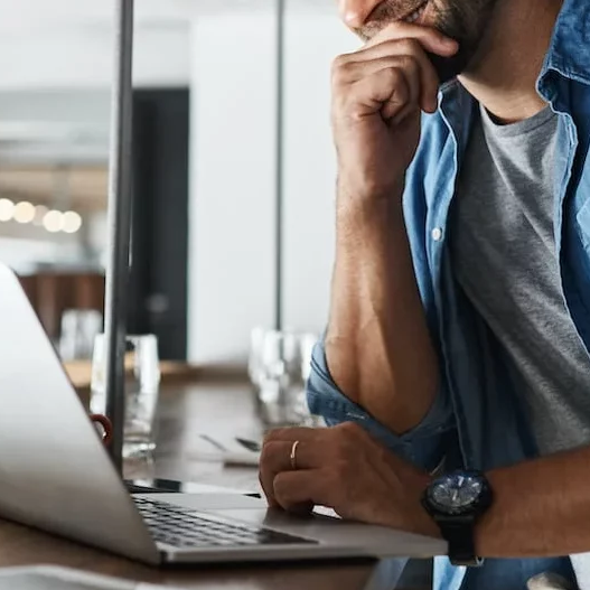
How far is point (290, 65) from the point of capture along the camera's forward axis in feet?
15.7

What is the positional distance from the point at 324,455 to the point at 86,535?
0.76 feet

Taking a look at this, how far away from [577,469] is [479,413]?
18.0 inches

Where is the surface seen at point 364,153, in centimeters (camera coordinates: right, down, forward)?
(8, -17, 156)

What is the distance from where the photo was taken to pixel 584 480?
44.4 inches

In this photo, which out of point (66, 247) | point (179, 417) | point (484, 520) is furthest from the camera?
point (66, 247)

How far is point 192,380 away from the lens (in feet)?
13.1

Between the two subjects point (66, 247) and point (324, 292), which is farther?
point (66, 247)

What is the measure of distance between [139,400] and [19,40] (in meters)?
4.49

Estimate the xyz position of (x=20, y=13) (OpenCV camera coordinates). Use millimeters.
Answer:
(-1168, -1197, 5435)

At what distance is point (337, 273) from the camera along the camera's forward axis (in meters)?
1.59

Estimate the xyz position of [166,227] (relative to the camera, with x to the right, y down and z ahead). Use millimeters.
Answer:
(-574, -300, 5756)

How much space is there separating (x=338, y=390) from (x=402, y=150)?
0.99 feet

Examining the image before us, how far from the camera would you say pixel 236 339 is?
15.9ft

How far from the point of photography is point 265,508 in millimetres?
1192

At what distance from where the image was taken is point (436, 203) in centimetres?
163

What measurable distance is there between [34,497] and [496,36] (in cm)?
86

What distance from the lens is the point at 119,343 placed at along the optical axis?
5.29 feet

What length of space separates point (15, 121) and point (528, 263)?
5053mm

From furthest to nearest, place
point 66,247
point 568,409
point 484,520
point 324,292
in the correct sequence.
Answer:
1. point 66,247
2. point 324,292
3. point 568,409
4. point 484,520

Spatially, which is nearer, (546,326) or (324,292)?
(546,326)

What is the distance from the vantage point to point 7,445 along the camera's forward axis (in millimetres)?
1041

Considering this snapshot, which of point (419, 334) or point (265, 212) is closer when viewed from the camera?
point (419, 334)
